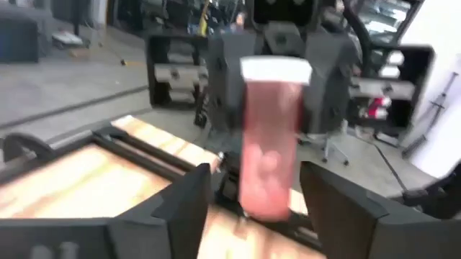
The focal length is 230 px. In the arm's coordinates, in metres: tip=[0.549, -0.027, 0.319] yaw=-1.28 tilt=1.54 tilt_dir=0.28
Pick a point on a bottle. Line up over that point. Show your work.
Bottle: at (270, 144)
Spot straight below the gripper: (254, 172)
Error right in the picture ≈ 0.000 m
Error up in the picture ≈ -0.008 m, after correcting for the viewing angle (in raw pixels, the point is above the landing spot)
Picture right, in the arm's axes = (cos(yaw), sin(yaw)) = (cos(-1.28), sin(-1.28)) = (0.287, -0.958)
Picture up, in the arm's axes = (-sin(yaw), cos(yaw)) = (0.958, 0.287)
Move = error right × picture right + error up × picture up = 0.000 × (0.287, -0.958) + (-0.008) × (0.958, 0.287) = (-0.008, -0.002) m
Goal = tip + move = (0.549, -0.027) + (-0.008, -0.002) = (0.541, -0.029) m
Length of the move = √((-0.008)² + (-0.002)²) = 0.008 m
Lined up already (within 0.02 m)? 0.008 < 0.02, so yes
